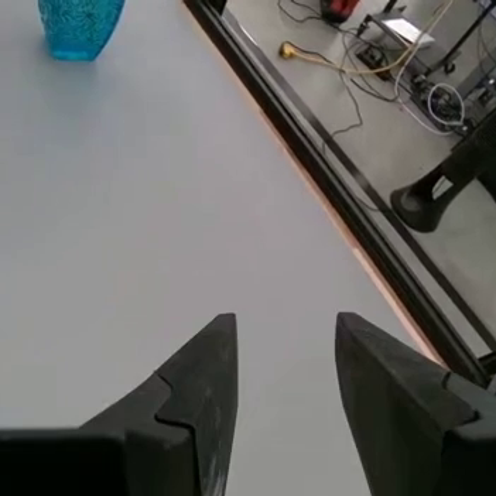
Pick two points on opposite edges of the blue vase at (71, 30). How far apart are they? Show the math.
True size ≈ 6.5 cm
Opposite edges: (44, 30), (113, 30)
Apparent size = 113 - 44 = 69 px
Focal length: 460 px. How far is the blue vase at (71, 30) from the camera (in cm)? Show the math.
Distance = focal length × true size / apparent size = 460 × 6.5 / 69 = 43.3 cm
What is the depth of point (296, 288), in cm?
42.3
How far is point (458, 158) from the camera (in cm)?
196.9
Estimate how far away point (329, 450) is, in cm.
34.6
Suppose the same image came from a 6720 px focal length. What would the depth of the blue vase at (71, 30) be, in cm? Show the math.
Distance = focal length × true size / apparent size = 6720 × 6.5 / 69 = 633.0 cm
